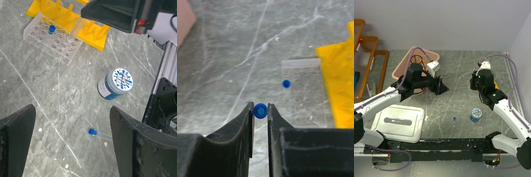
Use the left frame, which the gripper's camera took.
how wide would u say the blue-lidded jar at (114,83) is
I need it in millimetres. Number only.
60
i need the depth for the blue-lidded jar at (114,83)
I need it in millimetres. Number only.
365
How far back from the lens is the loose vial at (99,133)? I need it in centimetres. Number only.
38.4
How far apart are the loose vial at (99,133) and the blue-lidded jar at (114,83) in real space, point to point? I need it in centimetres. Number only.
12.7
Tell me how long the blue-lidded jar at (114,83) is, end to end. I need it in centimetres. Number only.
9.2
